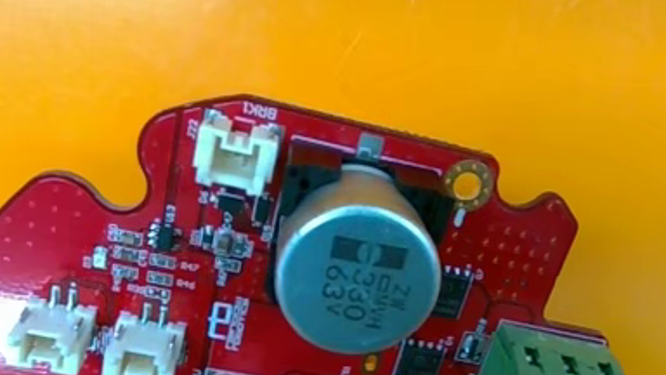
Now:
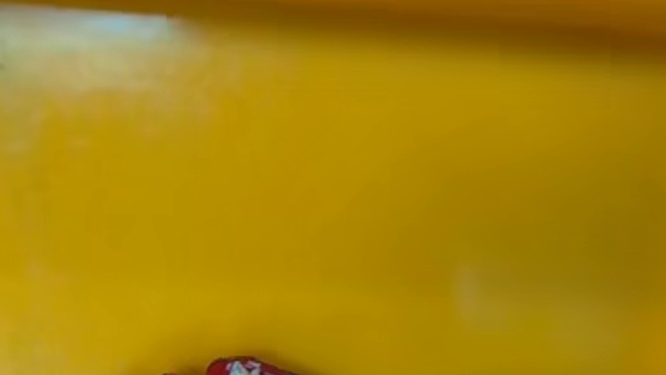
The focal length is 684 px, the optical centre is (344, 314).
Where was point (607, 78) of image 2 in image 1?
out of view
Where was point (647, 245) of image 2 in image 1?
out of view
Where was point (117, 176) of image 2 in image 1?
out of view
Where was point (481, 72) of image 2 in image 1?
out of view
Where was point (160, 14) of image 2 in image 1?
out of view
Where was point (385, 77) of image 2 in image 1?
out of view
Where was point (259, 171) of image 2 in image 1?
out of view
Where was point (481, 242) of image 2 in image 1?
out of view
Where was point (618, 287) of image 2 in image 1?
out of view
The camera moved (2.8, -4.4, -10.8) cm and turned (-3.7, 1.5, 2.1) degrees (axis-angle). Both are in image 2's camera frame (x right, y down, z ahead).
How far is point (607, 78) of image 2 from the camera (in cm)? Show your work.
Same point in image 1: out of view, so can't triangulate
Depth by eye ≈ 19.0 cm
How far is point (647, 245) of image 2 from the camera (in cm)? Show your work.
Same point in image 1: out of view, so can't triangulate
Depth by eye ≈ 20.9 cm
